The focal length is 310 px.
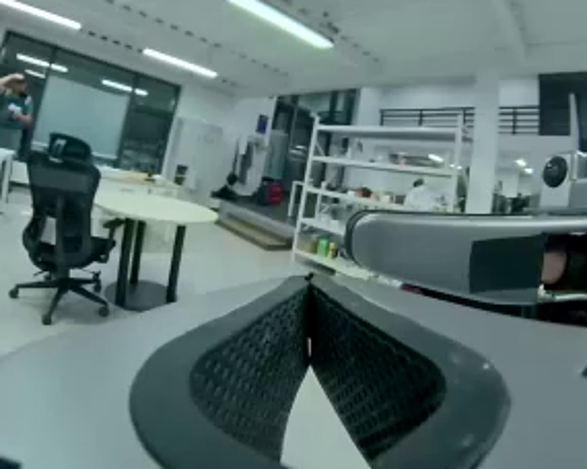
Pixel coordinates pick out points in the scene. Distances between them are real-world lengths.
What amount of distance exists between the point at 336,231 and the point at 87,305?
285.1cm

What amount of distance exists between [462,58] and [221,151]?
4902mm

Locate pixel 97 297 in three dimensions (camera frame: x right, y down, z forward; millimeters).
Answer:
(-1361, 516, 2111)

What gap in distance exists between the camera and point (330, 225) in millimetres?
4141

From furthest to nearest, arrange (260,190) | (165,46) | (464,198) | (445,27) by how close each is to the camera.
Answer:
(260,190), (165,46), (464,198), (445,27)

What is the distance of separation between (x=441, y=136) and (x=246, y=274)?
8.726 ft

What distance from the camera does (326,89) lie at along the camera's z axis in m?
4.617

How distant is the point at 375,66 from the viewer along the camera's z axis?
3867 millimetres

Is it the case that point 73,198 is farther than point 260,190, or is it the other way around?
point 260,190

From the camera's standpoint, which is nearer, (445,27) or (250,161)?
(445,27)

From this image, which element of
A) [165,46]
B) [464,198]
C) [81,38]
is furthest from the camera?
[81,38]

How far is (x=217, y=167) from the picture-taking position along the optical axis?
6377 millimetres

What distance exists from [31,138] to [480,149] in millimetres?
7065

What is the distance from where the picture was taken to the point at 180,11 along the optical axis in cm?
316.3

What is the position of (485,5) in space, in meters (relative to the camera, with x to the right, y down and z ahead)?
(1.776, -1.923, 1.988)

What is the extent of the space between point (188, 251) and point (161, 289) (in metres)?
1.254

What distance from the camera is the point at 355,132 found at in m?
3.781

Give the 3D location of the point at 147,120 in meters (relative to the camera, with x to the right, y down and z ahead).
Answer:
(-3.005, -2.149, 5.673)

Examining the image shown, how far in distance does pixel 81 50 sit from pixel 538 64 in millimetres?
7271

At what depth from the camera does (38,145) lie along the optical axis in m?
4.683

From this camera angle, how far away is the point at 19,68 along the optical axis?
4.002 metres

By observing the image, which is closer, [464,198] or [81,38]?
[464,198]

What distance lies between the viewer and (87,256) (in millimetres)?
1862
